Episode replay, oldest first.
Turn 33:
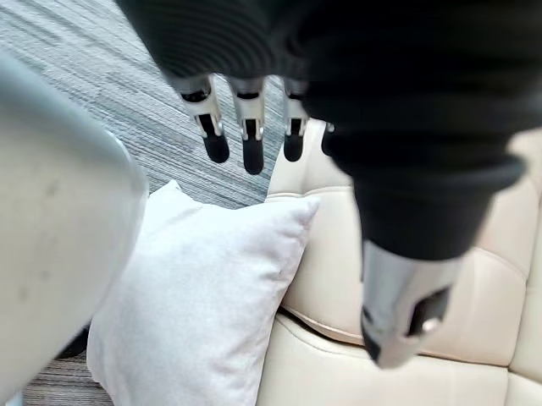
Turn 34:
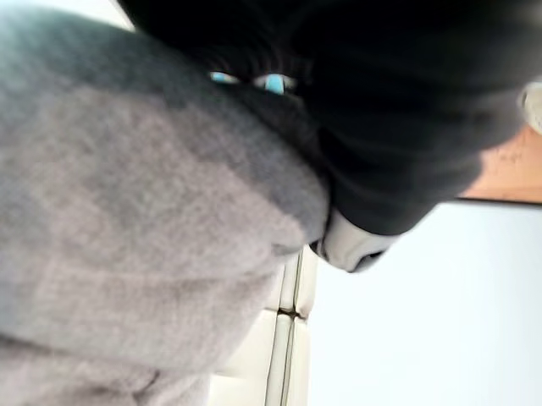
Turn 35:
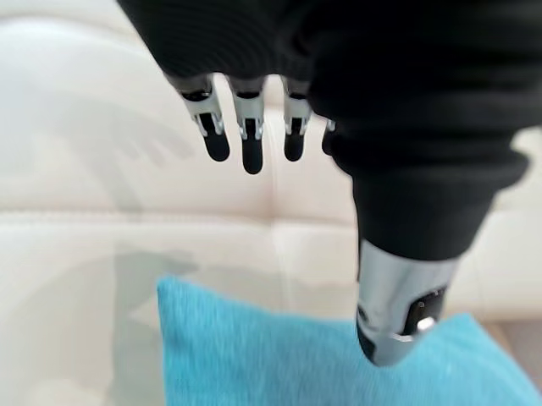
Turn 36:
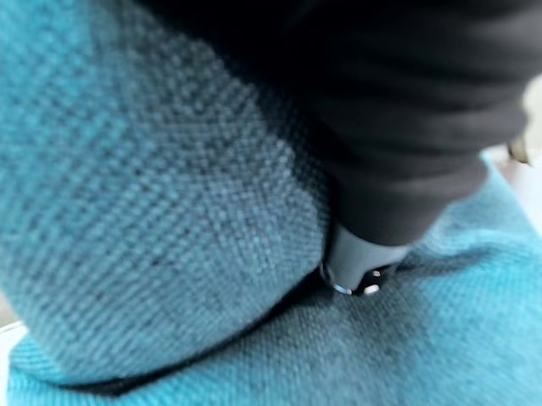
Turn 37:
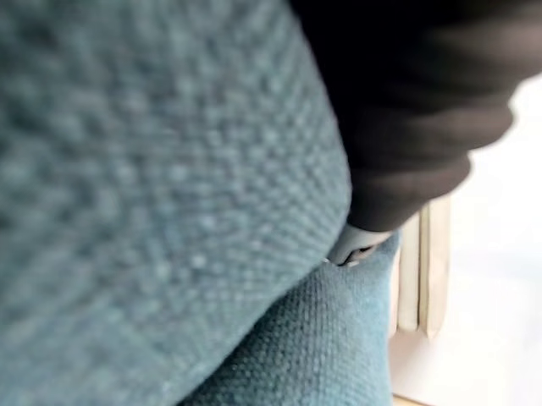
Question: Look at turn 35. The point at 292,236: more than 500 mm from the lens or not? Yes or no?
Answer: no

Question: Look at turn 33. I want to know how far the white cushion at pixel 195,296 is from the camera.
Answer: ~310 mm

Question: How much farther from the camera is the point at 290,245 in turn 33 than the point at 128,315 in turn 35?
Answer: 134 mm

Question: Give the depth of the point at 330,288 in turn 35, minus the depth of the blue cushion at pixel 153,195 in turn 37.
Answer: 296 mm

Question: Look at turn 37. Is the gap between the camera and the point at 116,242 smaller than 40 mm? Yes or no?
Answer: no

